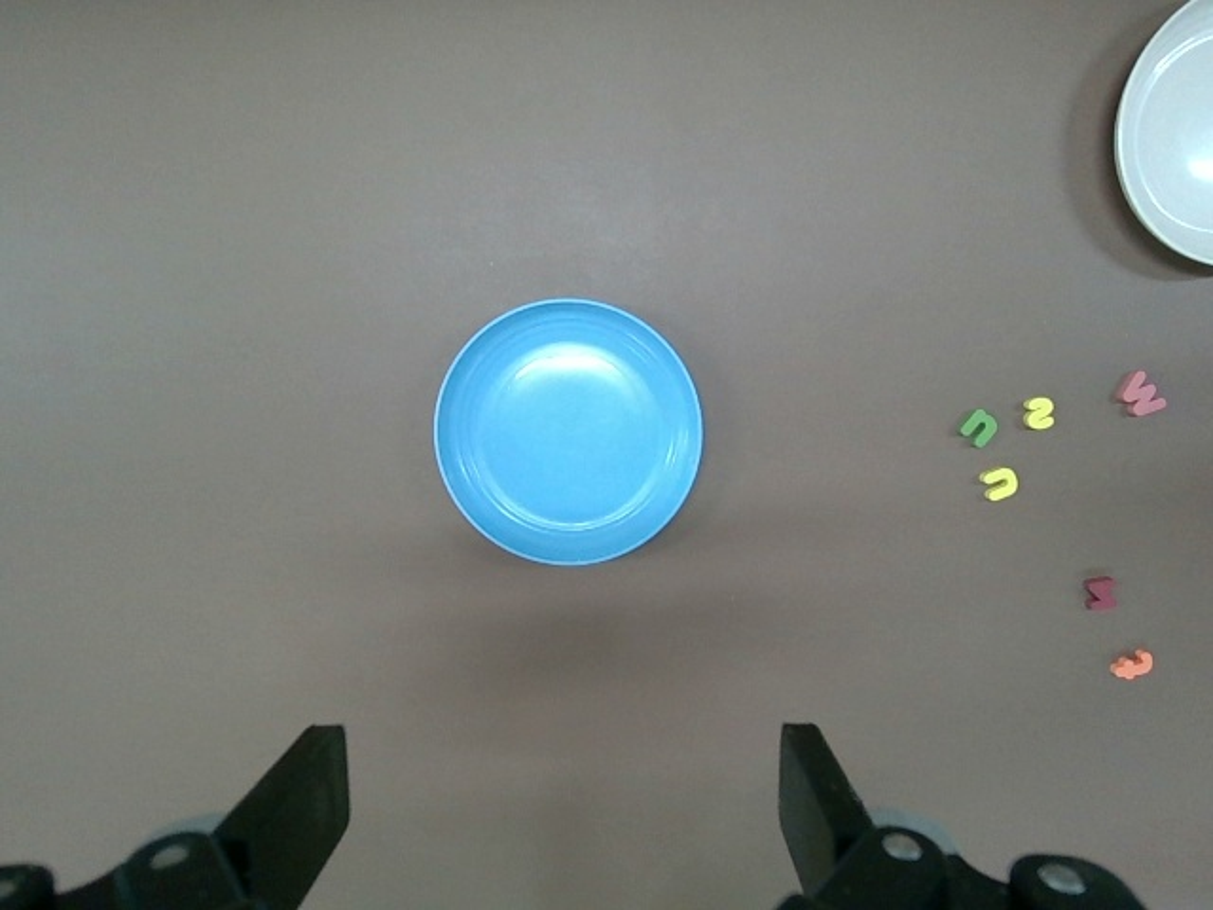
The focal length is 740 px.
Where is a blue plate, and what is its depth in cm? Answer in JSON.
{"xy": [565, 418], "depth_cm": 55.6}
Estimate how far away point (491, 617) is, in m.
0.583
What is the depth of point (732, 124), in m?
0.532
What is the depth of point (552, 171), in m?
0.536
